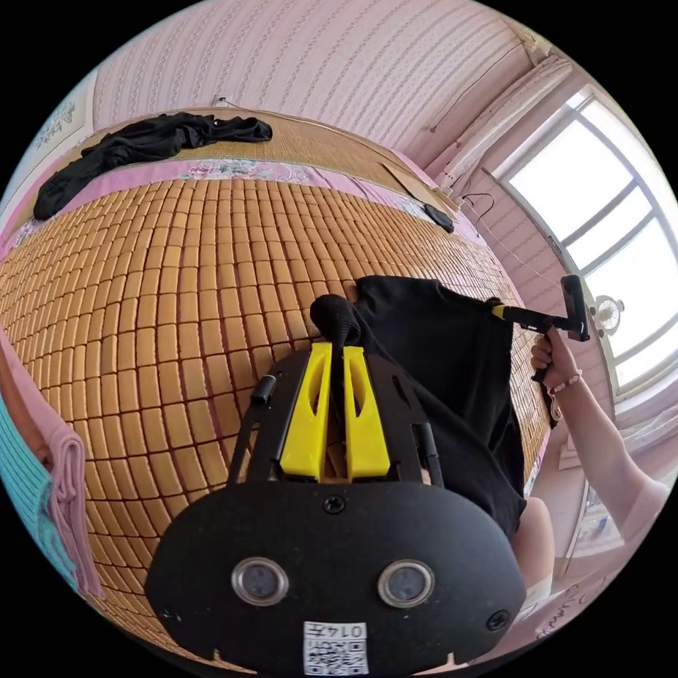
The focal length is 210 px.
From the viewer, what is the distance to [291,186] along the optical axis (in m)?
0.45

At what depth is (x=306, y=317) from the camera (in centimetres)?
31.1

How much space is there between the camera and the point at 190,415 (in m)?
0.19

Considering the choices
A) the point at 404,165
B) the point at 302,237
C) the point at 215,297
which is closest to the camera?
the point at 215,297

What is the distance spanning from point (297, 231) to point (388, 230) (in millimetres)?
301

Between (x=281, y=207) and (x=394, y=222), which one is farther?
(x=394, y=222)

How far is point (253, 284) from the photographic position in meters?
0.29

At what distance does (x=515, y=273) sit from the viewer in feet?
4.86

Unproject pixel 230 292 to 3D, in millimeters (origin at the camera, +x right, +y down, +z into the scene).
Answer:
(-159, -68, 274)

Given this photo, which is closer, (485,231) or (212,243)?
(212,243)

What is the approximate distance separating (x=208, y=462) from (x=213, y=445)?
0.070ft

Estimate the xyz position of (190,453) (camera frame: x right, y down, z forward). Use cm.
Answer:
(-16.6, 12.6, 17.2)

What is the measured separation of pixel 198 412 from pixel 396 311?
0.35 metres

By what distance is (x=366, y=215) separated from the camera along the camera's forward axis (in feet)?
1.75

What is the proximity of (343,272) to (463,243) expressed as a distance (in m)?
0.88

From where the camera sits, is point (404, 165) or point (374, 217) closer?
point (374, 217)

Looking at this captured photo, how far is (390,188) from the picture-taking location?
0.76 m

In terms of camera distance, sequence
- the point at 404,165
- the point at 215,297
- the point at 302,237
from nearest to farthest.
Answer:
the point at 215,297 < the point at 302,237 < the point at 404,165

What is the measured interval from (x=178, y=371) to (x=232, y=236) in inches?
9.89

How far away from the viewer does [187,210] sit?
11.59 inches

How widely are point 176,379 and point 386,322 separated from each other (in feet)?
1.09

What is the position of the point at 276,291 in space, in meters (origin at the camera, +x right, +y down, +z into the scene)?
(-0.098, -0.075, 0.311)

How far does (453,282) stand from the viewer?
23.45 inches
